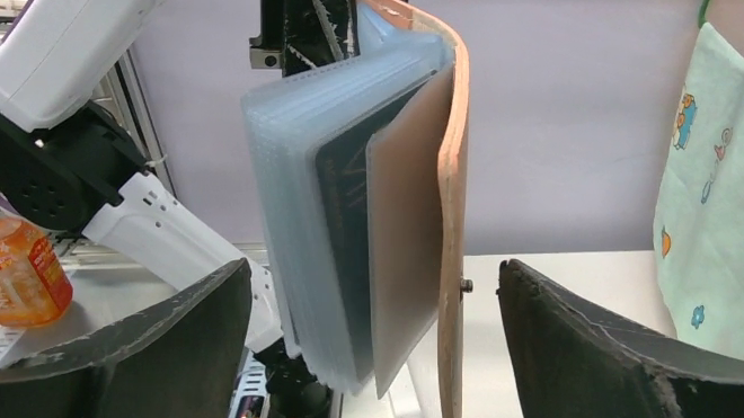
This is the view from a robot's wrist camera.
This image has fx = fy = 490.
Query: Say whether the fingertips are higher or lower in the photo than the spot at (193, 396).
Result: The fingertips are higher in the photo.
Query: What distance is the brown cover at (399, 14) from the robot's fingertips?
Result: 89 millimeters, roughly.
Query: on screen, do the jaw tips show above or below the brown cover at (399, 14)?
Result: The jaw tips appear below the brown cover at (399, 14) in the camera image.
